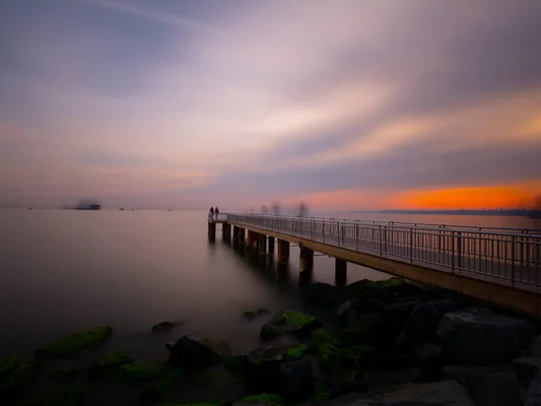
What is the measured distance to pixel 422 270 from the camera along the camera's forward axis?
9689 millimetres

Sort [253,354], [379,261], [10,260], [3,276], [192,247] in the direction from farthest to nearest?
1. [192,247]
2. [10,260]
3. [3,276]
4. [379,261]
5. [253,354]

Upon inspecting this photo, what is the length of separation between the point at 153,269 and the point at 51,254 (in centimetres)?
1532

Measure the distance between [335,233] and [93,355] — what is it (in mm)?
12195

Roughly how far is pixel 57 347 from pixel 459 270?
12010mm

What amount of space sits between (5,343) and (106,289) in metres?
8.19

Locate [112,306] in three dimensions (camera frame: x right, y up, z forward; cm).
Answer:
(-776, -506, 1627)

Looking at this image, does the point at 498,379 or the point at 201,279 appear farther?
the point at 201,279

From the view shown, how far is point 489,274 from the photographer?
8.34 meters

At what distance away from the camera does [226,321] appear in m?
14.3

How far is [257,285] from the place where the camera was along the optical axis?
21.2 meters

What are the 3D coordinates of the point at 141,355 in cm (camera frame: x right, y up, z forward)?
(-404, -479, 1044)

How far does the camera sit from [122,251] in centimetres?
3803

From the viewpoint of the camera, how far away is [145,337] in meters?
12.1

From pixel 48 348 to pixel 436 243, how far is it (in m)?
12.4

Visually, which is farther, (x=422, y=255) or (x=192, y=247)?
(x=192, y=247)

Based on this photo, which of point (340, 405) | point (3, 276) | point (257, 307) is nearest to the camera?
point (340, 405)

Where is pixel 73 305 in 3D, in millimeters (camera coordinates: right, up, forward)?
(-9742, -5059, 16378)

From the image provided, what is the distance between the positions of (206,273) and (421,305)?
740 inches

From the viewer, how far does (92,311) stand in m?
15.4

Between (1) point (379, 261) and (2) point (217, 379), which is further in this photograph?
(1) point (379, 261)

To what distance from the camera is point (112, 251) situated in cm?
3759

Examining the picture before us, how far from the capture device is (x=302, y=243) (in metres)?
19.0
